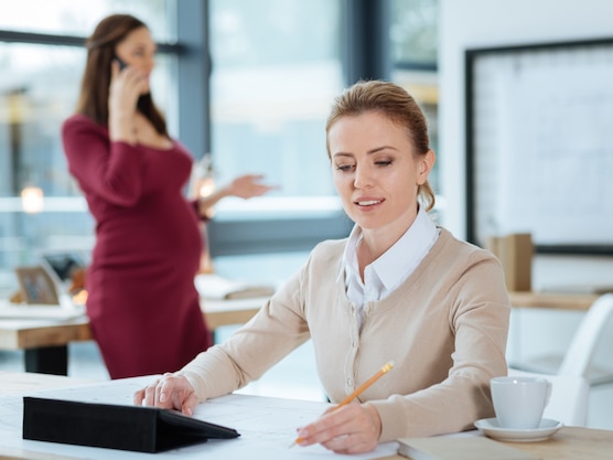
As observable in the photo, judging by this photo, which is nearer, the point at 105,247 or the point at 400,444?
the point at 400,444

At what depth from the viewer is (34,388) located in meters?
2.23

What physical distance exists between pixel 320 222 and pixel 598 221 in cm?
166

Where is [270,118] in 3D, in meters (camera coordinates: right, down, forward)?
(-0.18, -0.56, 5.68)

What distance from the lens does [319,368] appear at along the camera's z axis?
220cm

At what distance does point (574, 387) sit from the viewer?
8.26ft

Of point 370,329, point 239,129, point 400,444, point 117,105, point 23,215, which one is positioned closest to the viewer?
point 400,444

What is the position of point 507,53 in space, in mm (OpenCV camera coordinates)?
(882, -773, 4905)

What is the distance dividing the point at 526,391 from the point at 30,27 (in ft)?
11.4

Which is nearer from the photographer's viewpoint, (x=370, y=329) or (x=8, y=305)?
(x=370, y=329)

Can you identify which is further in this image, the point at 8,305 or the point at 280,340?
the point at 8,305

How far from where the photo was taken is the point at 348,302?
84.1 inches

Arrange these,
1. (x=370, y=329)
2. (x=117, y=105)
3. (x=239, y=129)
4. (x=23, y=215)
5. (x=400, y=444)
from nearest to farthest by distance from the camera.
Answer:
(x=400, y=444), (x=370, y=329), (x=117, y=105), (x=23, y=215), (x=239, y=129)

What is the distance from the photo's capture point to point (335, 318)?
84.8 inches

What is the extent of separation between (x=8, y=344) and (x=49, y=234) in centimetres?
157

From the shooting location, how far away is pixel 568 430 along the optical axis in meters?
1.76

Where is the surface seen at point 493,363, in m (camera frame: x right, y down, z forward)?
(0.31, 0.22, 1.86)

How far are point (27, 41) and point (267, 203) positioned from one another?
60.2 inches

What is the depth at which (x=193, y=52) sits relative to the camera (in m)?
5.28

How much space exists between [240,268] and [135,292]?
2034 millimetres

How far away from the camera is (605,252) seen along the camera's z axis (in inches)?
183

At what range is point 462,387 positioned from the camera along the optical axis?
1.79m

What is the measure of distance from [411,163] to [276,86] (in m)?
3.60
